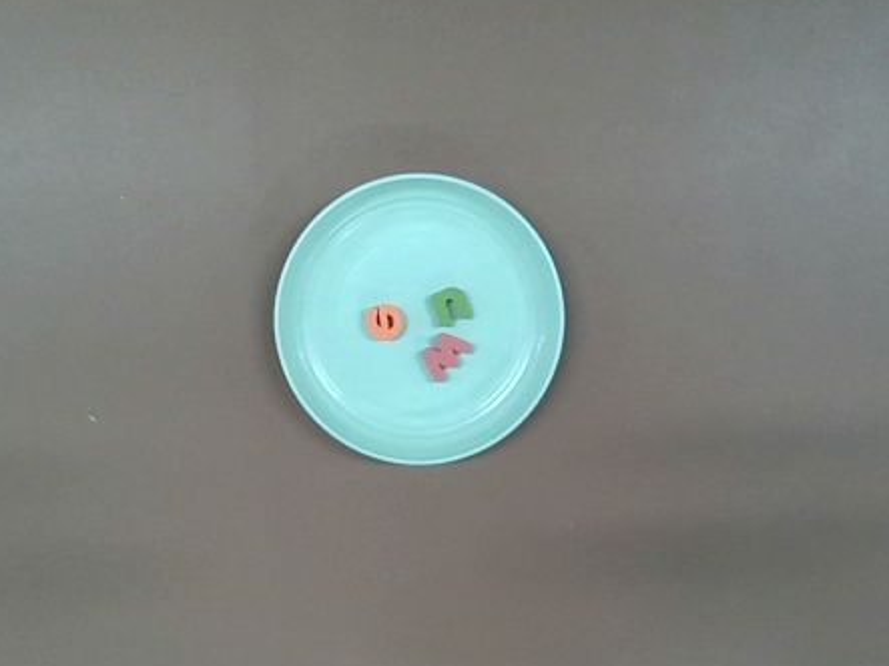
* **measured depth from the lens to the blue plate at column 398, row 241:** 54 cm
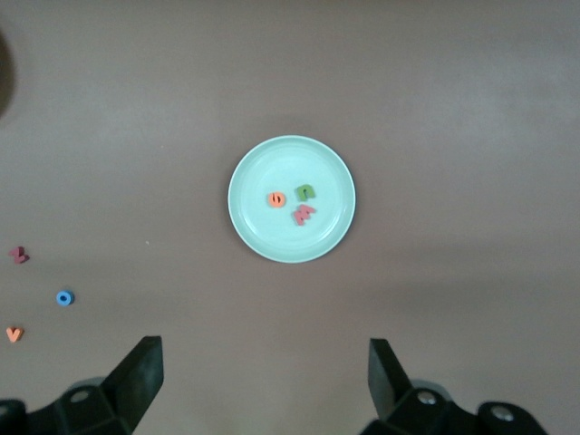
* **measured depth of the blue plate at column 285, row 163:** 56 cm
